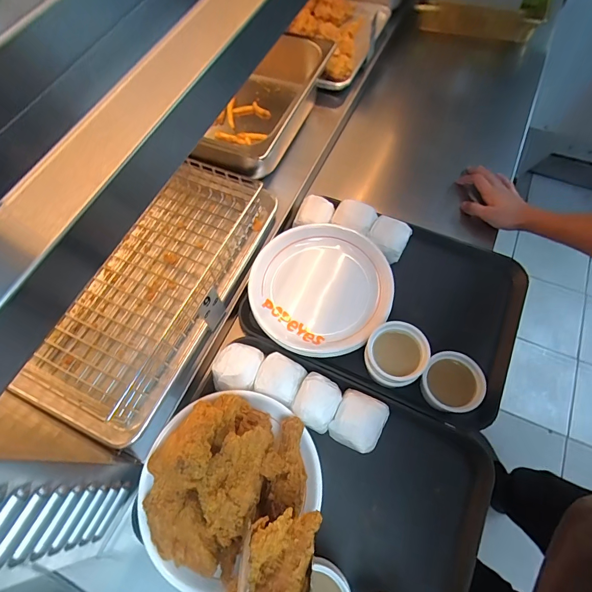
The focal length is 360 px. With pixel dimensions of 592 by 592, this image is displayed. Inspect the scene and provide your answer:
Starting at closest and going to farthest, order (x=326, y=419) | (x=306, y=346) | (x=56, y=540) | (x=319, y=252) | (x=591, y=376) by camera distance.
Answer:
1. (x=56, y=540)
2. (x=326, y=419)
3. (x=306, y=346)
4. (x=319, y=252)
5. (x=591, y=376)

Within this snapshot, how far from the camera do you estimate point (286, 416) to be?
0.469m

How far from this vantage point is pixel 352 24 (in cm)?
76.0

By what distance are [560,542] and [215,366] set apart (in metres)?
0.602

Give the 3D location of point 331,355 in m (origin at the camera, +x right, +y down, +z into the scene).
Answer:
(0.052, 0.087, 0.520)

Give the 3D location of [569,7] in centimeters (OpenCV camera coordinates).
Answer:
(77.8, -82.1, 101.5)

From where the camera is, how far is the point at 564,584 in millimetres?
515

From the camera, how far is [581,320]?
1.359 meters

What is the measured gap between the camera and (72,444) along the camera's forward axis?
46.0cm

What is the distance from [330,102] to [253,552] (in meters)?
0.801

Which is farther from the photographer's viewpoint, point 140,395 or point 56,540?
point 140,395

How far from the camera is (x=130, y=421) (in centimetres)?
48.9

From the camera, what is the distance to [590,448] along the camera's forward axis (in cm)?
119.0

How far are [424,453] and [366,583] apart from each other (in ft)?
0.549

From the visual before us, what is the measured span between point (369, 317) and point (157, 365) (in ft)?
1.044

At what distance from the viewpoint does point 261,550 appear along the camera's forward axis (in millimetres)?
318

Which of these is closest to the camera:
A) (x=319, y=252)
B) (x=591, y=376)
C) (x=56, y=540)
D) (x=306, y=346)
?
(x=56, y=540)

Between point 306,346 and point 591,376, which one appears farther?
point 591,376

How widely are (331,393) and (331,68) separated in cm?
62.3

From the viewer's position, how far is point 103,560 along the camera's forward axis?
1.506 ft

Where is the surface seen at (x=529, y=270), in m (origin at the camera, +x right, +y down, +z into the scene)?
(0.924, -0.102, 1.409)

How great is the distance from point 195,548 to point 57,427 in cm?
24.6

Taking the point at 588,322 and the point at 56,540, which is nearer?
the point at 56,540
